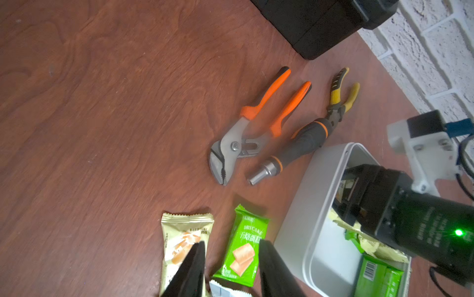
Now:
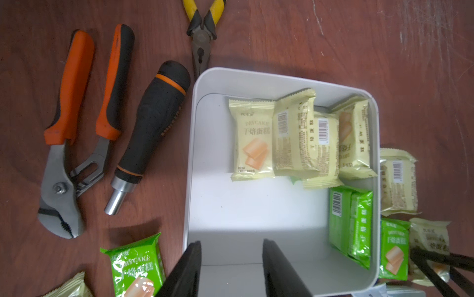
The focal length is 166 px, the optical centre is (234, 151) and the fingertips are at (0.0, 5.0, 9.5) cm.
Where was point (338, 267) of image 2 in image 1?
out of view
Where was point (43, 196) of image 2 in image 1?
[221, 143]
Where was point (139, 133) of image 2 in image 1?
[297, 146]
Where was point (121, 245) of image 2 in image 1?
[250, 212]
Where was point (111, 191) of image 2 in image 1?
[257, 169]
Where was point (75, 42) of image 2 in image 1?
[285, 73]
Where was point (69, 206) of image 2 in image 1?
[232, 161]
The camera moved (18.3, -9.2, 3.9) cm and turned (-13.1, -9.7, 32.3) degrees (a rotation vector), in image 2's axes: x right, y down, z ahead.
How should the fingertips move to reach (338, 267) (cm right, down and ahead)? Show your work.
In image 1: out of view, so can't triangulate
Depth: about 18.3 cm
Right of the camera: about 11.6 cm
Down from the camera: about 12.0 cm
Offset = (right, down, depth) - fingertips = (11.6, 12.0, 18.3) - (0.0, 5.0, 9.5) = (11.6, 7.0, 8.8) cm
Between the fingers? no
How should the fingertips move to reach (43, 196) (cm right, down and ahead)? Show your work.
In image 1: (221, 143)
Lens distortion: small
With the camera's turn undone = (221, 143) rotated by (13.1, 9.7, -32.3) degrees = (235, 107)
Parallax in x = 235 - 43 = 192 px
Pixels from centre = 235 - 234 = 1 px
Depth = (focal length * move right - pixels from centre * move ahead) / parallax = (166 * 18.3 - 1 * 3.9) / 192 = (3037.8 - 3.9) / 192 = 3033.9 / 192 = 15.8 cm
Right of the camera: about -18.2 cm
Down from the camera: about 4.0 cm
Offset = (right, down, depth) - fingertips = (-18.2, 4.0, 15.8) - (0.0, 5.0, 9.5) = (-18.2, -1.0, 6.3) cm
Between the fingers? no
